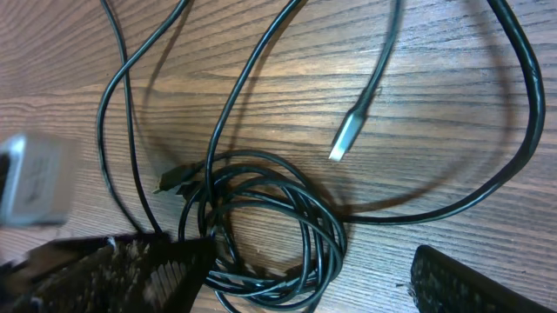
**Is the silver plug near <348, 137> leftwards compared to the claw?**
No.

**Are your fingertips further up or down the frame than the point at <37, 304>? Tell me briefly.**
In the frame, the fingertips appear further up.

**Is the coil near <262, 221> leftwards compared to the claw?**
Yes.

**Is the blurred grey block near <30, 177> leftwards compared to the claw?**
Yes.

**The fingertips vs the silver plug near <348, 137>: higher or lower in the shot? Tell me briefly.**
The fingertips are lower in the shot.

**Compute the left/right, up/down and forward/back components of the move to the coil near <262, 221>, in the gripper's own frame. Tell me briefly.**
Shift 1.1 centimeters left, 5.8 centimeters down and 9.5 centimeters forward.

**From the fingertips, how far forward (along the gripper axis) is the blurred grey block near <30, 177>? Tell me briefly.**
3.7 centimeters forward.

